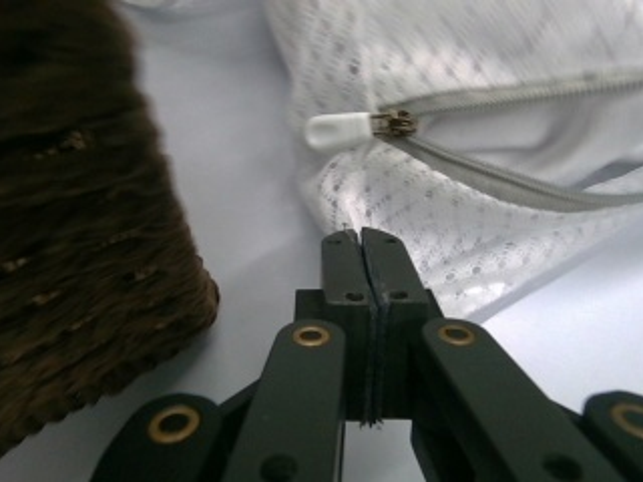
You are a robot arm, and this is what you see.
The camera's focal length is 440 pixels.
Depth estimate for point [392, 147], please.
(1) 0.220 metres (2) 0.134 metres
2

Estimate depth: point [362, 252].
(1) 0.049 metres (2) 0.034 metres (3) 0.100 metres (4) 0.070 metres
3

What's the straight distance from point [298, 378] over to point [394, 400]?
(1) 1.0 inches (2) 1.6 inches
1

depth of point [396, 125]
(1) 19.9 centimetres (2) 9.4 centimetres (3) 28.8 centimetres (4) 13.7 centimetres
4

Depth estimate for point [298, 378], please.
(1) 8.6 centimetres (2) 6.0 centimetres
2

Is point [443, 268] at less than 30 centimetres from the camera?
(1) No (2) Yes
2

